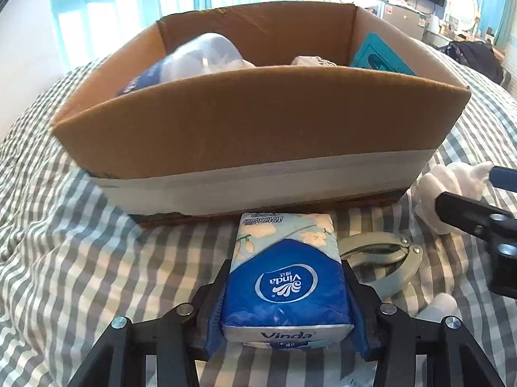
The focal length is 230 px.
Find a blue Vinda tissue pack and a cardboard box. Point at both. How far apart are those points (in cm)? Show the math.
Blue Vinda tissue pack: pixel (286, 296), depth ≈ 8.5 cm
Cardboard box: pixel (274, 135), depth ≈ 9.2 cm
Difference in the image plane ≈ 6.4 cm
Depth difference = 9.2 - 8.5 = 0.7 cm
Total distance = √(difference in the image plane² + depth difference²) = √(6.4² + 0.7²) = 6.4 cm
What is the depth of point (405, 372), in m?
0.04
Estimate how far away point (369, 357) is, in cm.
6.2
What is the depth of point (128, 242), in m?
0.14
